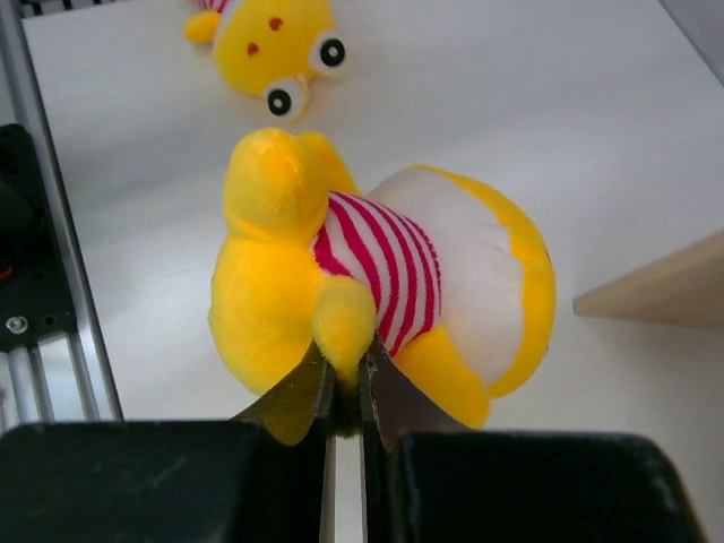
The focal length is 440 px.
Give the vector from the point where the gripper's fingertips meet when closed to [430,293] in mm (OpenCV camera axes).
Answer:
(31, -13, 25)

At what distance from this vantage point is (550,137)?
459mm

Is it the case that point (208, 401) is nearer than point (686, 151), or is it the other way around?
point (208, 401)

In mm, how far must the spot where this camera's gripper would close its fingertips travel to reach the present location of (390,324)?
17

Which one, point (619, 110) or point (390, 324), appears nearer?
point (390, 324)

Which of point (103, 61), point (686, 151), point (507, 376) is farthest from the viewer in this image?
point (686, 151)

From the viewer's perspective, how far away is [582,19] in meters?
0.520

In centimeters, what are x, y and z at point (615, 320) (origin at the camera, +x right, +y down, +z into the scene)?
(23.2, 4.1, 40.1)

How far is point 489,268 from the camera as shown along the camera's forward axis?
18.8 centimetres

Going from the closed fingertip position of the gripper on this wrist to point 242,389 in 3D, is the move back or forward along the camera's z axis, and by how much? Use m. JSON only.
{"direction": "forward", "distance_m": 0.199}

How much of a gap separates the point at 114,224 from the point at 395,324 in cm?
32.0

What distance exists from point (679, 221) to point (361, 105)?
342mm

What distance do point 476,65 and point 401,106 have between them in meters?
0.107

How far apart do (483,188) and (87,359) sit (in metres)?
0.320

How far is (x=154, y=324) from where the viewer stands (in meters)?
0.356

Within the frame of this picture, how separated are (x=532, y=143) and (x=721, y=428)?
0.310 metres

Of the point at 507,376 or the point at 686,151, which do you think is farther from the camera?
the point at 686,151

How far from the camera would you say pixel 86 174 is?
1.280ft

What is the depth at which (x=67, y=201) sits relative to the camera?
383 mm

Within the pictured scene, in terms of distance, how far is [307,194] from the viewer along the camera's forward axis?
138mm

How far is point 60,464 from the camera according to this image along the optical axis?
0.105 ft

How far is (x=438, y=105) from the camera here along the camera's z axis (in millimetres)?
456

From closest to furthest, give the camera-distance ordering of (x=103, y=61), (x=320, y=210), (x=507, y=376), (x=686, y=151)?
1. (x=320, y=210)
2. (x=507, y=376)
3. (x=103, y=61)
4. (x=686, y=151)

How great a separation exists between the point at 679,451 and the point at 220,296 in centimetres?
40.9

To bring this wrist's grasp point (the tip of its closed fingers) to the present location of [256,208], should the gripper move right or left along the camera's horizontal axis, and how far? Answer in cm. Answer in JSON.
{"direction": "left", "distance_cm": 2.9}

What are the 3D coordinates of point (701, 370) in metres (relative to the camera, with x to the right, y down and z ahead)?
(0.306, 0.086, 0.394)

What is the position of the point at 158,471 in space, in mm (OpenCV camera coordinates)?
(-15, 14, 32)
